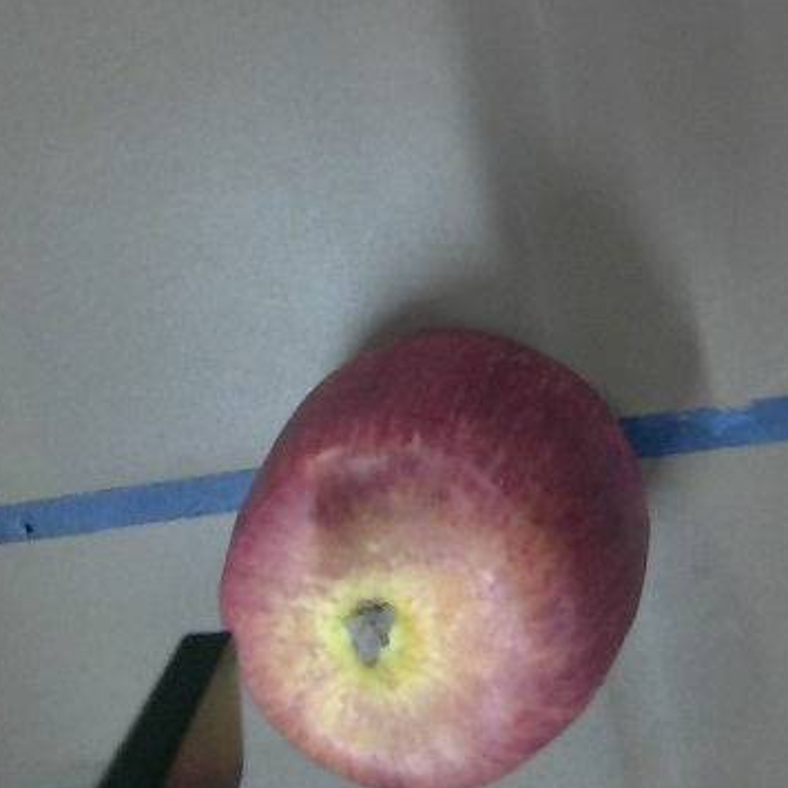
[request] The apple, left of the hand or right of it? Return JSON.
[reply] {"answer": "left"}
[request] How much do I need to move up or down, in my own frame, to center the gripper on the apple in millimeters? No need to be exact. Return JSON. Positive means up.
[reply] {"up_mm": 12}
